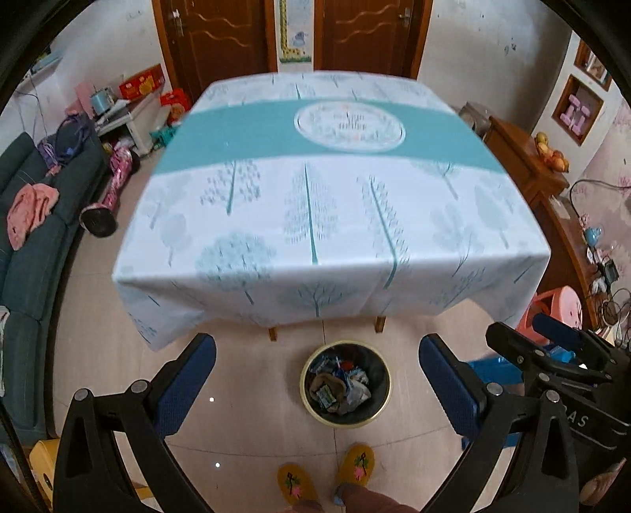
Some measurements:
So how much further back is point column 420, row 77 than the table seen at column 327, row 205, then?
127.0 centimeters
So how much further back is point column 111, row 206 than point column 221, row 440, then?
36.4 centimeters
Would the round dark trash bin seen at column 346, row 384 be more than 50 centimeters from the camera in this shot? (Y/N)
Y
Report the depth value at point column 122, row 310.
86.6 centimeters
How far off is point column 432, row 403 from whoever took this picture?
72.2 centimeters
